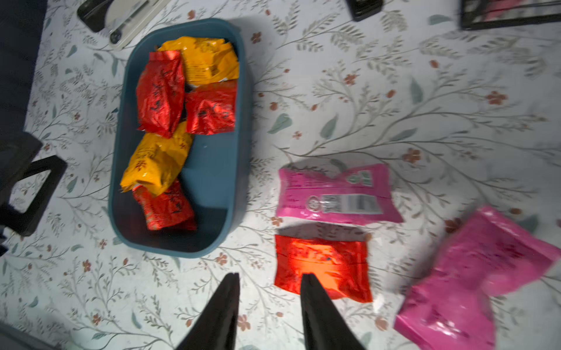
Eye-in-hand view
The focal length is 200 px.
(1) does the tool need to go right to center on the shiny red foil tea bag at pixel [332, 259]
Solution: Yes.
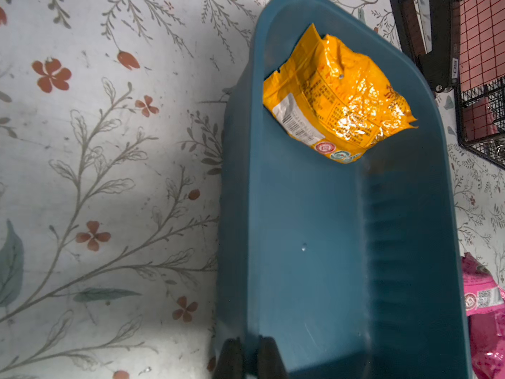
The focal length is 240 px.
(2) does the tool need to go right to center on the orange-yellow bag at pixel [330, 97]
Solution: Yes.
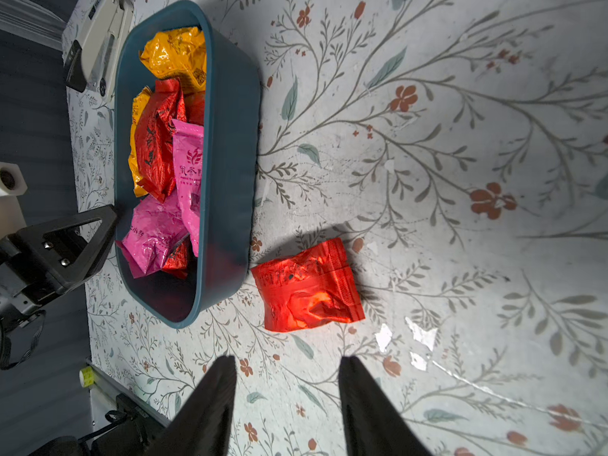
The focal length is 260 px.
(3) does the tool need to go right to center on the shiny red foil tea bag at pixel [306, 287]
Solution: Yes.
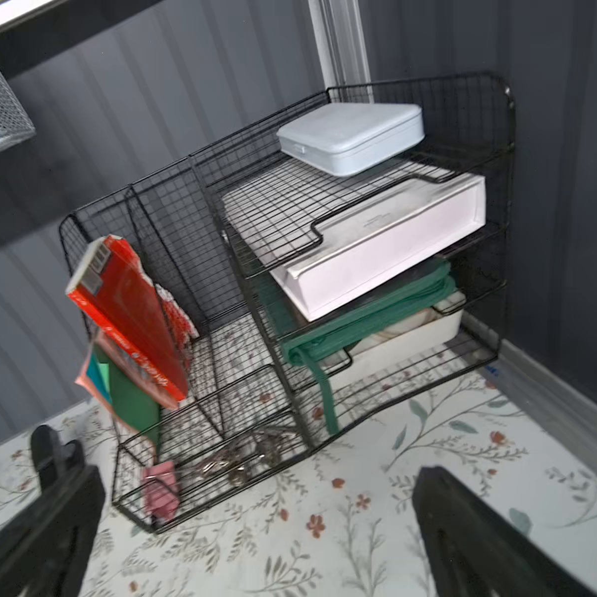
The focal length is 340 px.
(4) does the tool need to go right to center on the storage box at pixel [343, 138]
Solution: Yes.
